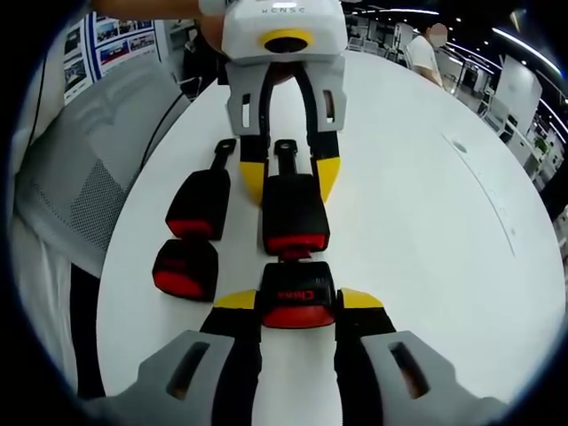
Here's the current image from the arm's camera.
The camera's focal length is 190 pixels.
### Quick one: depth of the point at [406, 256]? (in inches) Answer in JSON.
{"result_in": 6.1}

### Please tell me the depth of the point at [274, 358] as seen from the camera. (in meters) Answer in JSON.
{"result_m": 0.109}

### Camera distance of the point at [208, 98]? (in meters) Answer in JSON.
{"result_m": 0.375}

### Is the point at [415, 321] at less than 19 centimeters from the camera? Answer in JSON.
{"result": true}

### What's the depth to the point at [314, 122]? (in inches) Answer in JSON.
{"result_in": 5.7}

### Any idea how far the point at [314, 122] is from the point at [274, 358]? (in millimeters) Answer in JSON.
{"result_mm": 190}

